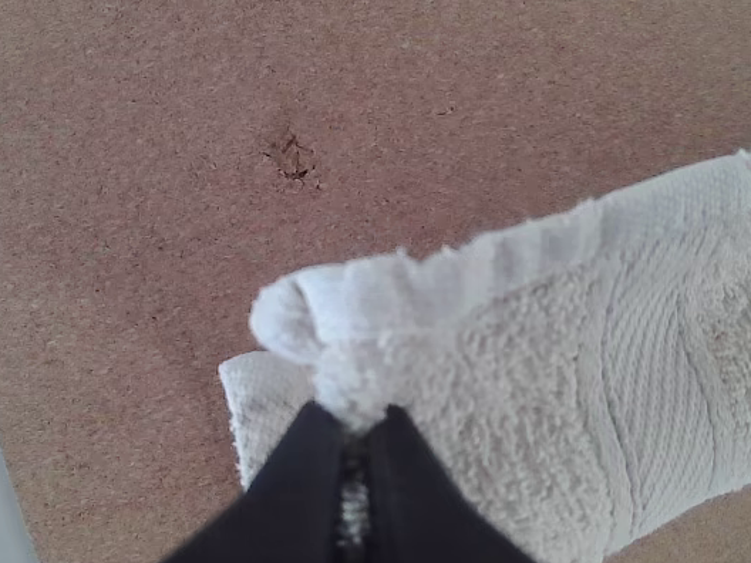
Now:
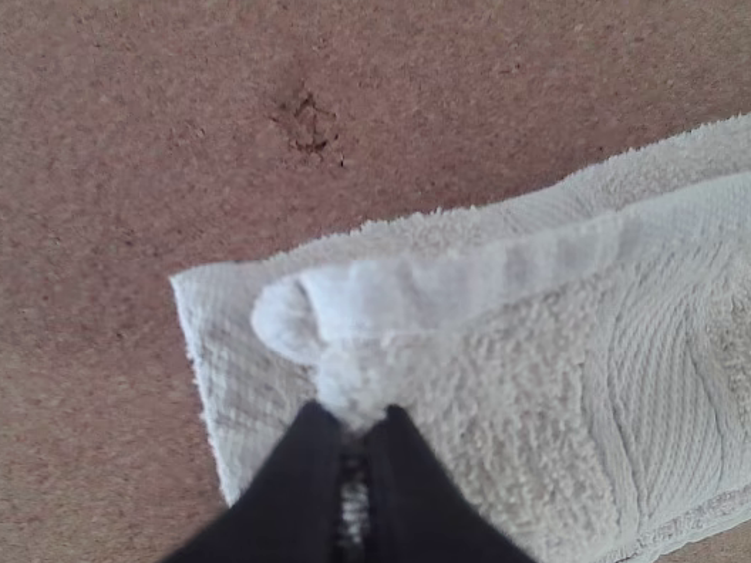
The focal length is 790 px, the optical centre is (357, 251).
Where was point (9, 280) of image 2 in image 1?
[68, 278]
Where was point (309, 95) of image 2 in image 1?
[293, 137]
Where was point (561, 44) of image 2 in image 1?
[486, 90]
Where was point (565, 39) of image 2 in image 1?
[490, 85]
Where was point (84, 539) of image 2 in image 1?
[124, 478]
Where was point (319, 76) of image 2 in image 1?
[300, 121]
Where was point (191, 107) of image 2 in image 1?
[205, 146]
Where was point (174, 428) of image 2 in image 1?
[196, 389]
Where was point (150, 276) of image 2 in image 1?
[177, 272]
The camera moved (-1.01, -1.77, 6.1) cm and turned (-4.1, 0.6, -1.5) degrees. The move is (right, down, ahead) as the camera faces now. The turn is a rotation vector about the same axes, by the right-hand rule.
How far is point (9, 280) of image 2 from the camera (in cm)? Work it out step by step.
In image 1: (68, 278)
Lens distortion: too large to triangulate
Depth ~ 17.2 cm
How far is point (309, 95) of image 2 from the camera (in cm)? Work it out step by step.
In image 1: (293, 137)
Lens distortion: small
Without the rotation = (293, 137) rotated by (4.1, -0.6, 1.5) degrees = (288, 77)
Disparity in x = 288 - 309 = -21 px
Pixels from centre = 288 - 357 = -69 px
Depth = (focal length * move right - pixels from centre * move ahead) / disparity = (790 * (-1.01) - (-69) * 6.1) / (-21) = (-797.9 - (-420.9)) / (-21) = -377 / (-21) = 18.0 cm
